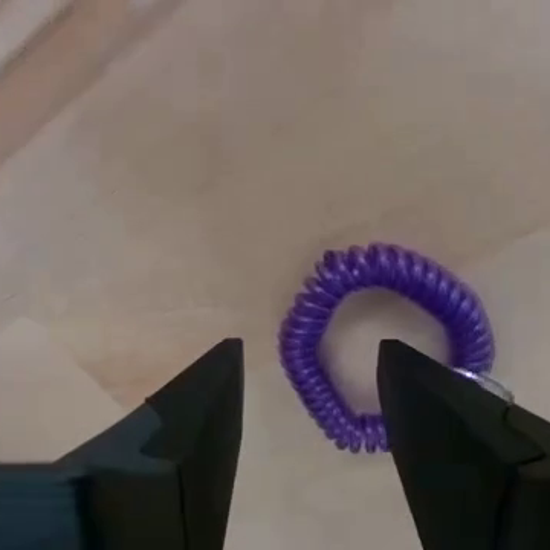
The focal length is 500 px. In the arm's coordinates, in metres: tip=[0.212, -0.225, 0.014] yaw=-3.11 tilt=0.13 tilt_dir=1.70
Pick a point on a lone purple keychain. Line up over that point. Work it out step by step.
Lone purple keychain: pixel (306, 327)
Going straight down, the gripper lands at: (315, 333)
Offset right in the image ≈ -0.003 m
Offset up in the image ≈ 0.002 m
Image right, in the arm's axes = (cos(yaw), sin(yaw)) = (cos(-3.11), sin(-3.11)) = (-1.000, -0.032)
Image up, in the arm's axes = (-sin(yaw), cos(yaw)) = (0.032, -1.000)
Move = offset right · image right + offset up · image up = -0.003 · (-1.000, -0.032) + 0.002 · (0.032, -1.000) = (0.003, -0.002) m
New position = tip + move = (0.212, -0.225) + (0.003, -0.002) = (0.215, -0.227) m
Distance to move = √(0.003² + (-0.002)²) = 0.004 m
Already lined up (within 0.02 m)? 0.004 < 0.02, so yes
